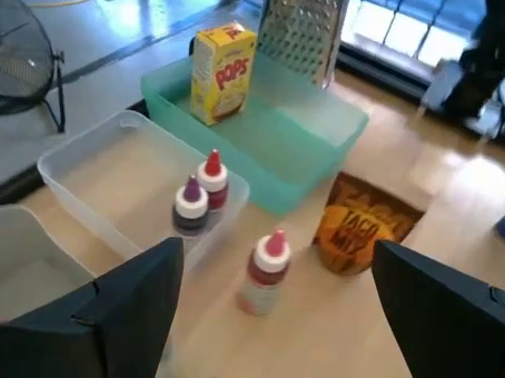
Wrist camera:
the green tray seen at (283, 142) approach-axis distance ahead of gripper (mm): 412
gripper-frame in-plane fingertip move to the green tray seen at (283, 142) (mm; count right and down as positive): +45, +55
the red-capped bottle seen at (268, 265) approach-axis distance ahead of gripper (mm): 151
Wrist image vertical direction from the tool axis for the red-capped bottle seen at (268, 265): down
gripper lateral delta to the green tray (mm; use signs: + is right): +45
